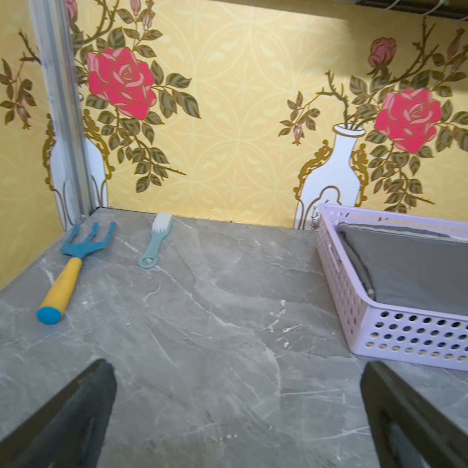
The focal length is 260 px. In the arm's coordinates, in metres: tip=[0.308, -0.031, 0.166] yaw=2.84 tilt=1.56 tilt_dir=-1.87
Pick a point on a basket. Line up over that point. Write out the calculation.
Basket: at (467, 343)
Spot straight below the gripper: below the image
Error right in the image: about 0.261 m
Error up in the image: about 0.136 m
Image right, in the arm's axes = (cos(yaw), sin(yaw)) = (cos(2.84), sin(2.84)) = (-0.955, 0.297)
Image up, in the arm's axes = (-sin(yaw), cos(yaw)) = (-0.297, -0.955)
Move = error right * image right + error up * image up = 0.261 * (-0.955, 0.297) + 0.136 * (-0.297, -0.955) = (-0.290, -0.052) m
Target = tip + move = (0.308, -0.031) + (-0.290, -0.052) = (0.018, -0.083) m
Length of the move = sqrt((-0.290)^2 + (-0.052)^2) = 0.295 m
Lined up already (within 0.02 m)? 0.295 >= 0.02, so no
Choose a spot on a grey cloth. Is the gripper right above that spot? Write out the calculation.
Grey cloth: at (433, 273)
Spot straight below the gripper: below the image
Error right in the image: about 0.280 m
Error up in the image: about 0.230 m
Image right, in the arm's axes = (cos(yaw), sin(yaw)) = (cos(2.84), sin(2.84)) = (-0.955, 0.297)
Image up, in the arm's axes = (-sin(yaw), cos(yaw)) = (-0.297, -0.955)
Move = error right * image right + error up * image up = 0.280 * (-0.955, 0.297) + 0.230 * (-0.297, -0.955) = (-0.336, -0.136) m
Target = tip + move = (0.308, -0.031) + (-0.336, -0.136) = (-0.028, -0.167) m
Length of the move = sqrt((-0.336)^2 + (-0.136)^2) = 0.362 m
Lined up (within 0.02 m)? 0.362 >= 0.02, so no
